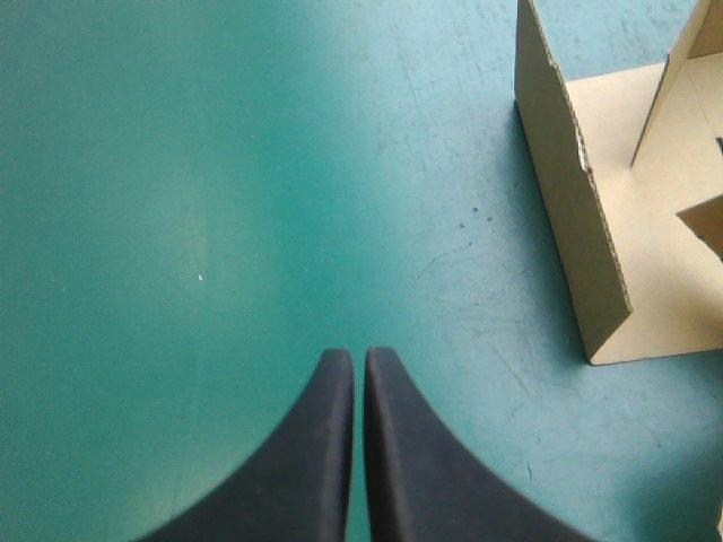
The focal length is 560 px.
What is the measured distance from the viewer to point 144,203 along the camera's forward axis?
404mm

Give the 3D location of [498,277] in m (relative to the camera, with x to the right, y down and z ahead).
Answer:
(0.084, 0.020, 0.333)

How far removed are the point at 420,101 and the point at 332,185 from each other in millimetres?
90

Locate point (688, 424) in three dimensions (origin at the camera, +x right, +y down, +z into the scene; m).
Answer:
(0.165, 0.090, 0.282)

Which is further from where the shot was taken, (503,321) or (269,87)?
(269,87)

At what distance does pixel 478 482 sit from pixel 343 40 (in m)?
0.41

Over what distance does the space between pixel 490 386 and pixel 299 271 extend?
136 mm

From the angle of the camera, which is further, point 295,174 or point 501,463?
point 295,174

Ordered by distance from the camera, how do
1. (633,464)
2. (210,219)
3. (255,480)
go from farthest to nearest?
(210,219)
(633,464)
(255,480)

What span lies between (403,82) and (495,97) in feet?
0.22

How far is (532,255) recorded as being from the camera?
0.33 m

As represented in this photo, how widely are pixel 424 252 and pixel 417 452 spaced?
0.27m

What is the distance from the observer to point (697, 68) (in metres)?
0.37

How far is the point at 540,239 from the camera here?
0.34 metres

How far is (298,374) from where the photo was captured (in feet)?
1.08

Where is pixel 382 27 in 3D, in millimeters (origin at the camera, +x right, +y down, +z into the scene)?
(20, -168, 436)

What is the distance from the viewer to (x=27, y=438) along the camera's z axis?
34.3 centimetres

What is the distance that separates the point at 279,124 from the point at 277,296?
136mm

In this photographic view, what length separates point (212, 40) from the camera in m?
0.46

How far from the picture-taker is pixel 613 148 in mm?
354

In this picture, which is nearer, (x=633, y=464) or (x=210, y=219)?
(x=633, y=464)

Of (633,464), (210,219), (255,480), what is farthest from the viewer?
(210,219)

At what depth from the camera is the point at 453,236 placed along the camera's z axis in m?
0.35
